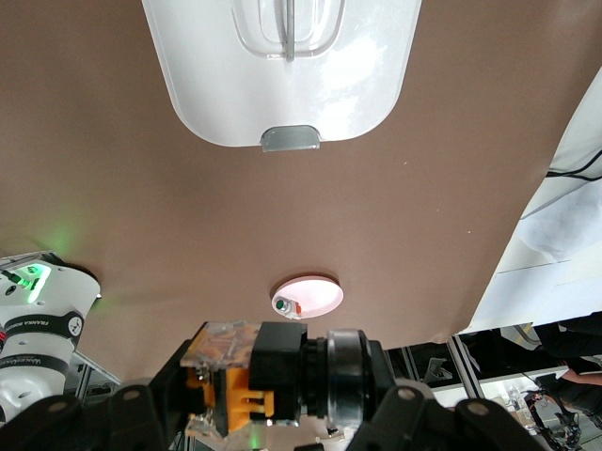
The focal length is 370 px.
1. From the camera, how far is the spot at (294,147)? Use mm.
approximately 404 millimeters
2. distance from camera to the spot at (524,390)? Use mm.
approximately 1870 millimeters
3. how far between the spot at (88,351) and the spot at (380,325)
Use mm.
approximately 852 millimeters
4. Let me know the depth of the spot at (88,351). Use mm.
approximately 1024 millimeters
